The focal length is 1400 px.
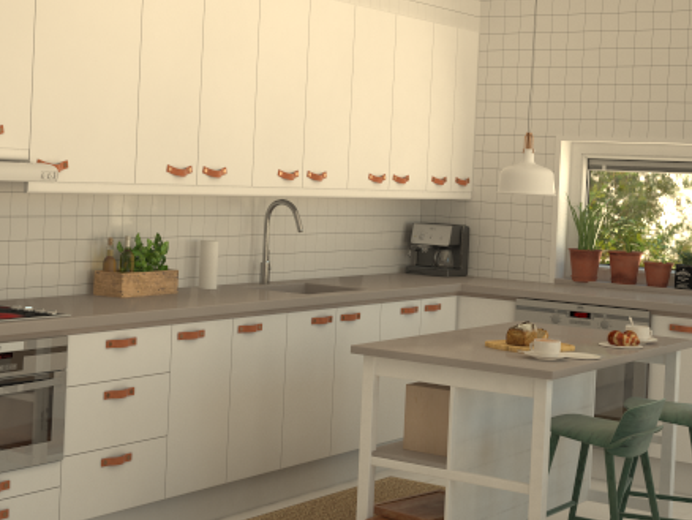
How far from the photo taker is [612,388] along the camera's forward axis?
7.08m

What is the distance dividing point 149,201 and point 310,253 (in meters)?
1.34

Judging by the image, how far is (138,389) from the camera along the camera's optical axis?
5.38m

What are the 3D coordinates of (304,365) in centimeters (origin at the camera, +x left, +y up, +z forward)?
(19, -48, 635)

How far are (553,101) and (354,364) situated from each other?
2087mm

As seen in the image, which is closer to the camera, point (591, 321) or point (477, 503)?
point (477, 503)

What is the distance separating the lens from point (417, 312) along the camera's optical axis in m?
7.20

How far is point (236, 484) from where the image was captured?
607 cm

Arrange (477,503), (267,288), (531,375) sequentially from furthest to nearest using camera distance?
(267,288) → (477,503) → (531,375)

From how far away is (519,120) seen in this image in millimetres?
7942

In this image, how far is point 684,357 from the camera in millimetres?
6908

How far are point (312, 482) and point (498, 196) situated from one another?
7.40 feet

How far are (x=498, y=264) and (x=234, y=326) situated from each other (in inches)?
100

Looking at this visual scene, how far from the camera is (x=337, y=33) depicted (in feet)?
22.3

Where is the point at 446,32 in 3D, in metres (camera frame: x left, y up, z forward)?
(-0.55, 1.25, 7.72)

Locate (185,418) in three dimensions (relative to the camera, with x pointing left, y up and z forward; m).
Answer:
(0.65, -0.64, 5.64)

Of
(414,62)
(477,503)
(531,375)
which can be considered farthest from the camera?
(414,62)

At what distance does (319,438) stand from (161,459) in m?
1.14

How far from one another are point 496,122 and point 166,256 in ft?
8.17

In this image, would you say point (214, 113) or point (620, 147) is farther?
point (620, 147)

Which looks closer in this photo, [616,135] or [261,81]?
[261,81]

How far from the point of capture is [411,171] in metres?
7.50

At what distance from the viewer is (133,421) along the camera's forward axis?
537 cm
